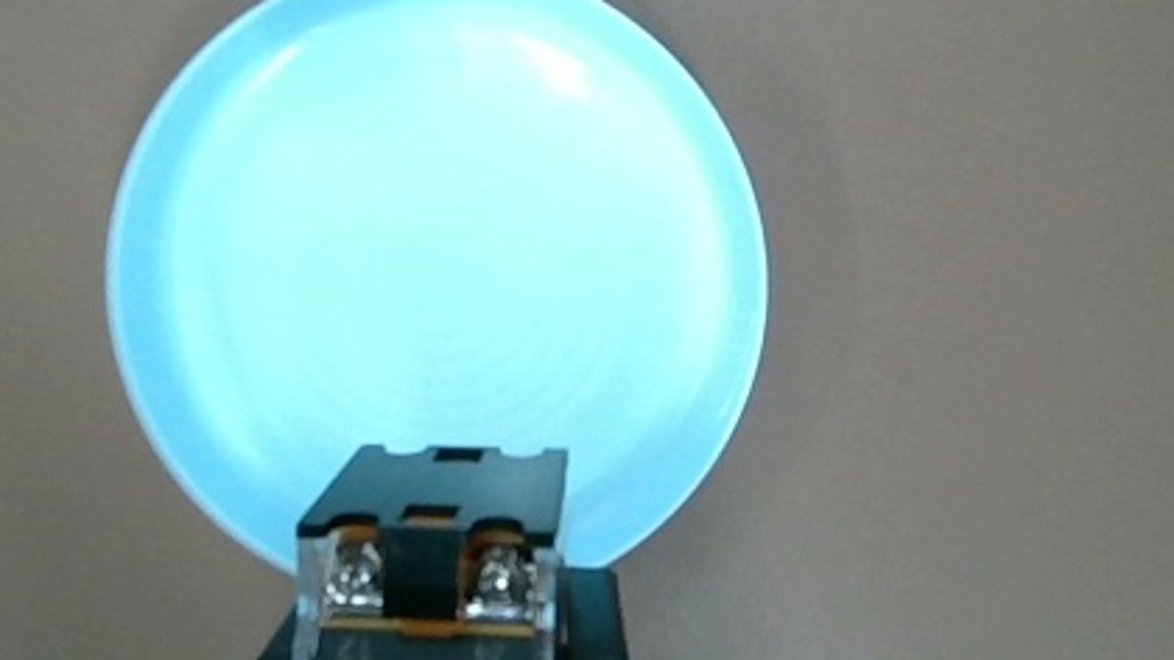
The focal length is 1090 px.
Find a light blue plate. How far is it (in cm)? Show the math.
Pixel: (434, 205)
Endpoints: (110, 267), (764, 255)
Apparent span = √((764 − 110)² + (267 − 255)²) = 654 px
Actual span ≈ 18.6 cm
Depth = focal length × actual span ÷ apparent span = 1090 × 18.6 ÷ 654 = 31.0 cm
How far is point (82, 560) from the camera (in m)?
0.337
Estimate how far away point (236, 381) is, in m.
0.324
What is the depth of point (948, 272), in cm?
32.2
